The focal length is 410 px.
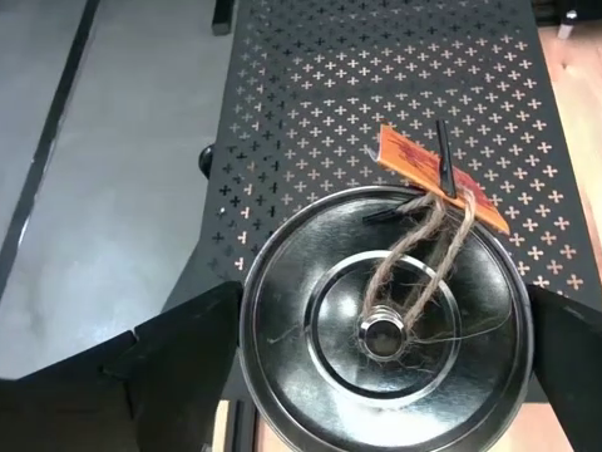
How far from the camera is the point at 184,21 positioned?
1870 mm

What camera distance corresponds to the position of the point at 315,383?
106 mm

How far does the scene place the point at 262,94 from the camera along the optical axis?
0.933 ft

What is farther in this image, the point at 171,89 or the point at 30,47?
the point at 30,47

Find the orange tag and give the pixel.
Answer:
(418, 163)

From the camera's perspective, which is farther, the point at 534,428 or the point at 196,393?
the point at 534,428

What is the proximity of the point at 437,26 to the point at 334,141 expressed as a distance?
11.5cm

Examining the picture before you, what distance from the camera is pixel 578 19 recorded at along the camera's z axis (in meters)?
0.388

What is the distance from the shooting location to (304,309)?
110mm

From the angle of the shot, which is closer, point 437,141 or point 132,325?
point 437,141

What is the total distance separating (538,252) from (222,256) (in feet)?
0.567

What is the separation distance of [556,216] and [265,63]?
0.712ft

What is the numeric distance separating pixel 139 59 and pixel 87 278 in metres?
0.983

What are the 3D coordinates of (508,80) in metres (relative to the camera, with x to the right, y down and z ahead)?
(0.131, -0.092, 0.245)

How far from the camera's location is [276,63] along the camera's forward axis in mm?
297

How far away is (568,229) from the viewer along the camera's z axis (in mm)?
200

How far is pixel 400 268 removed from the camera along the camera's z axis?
0.104 meters

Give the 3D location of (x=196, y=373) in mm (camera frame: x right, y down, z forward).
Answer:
(-20, 29, 82)
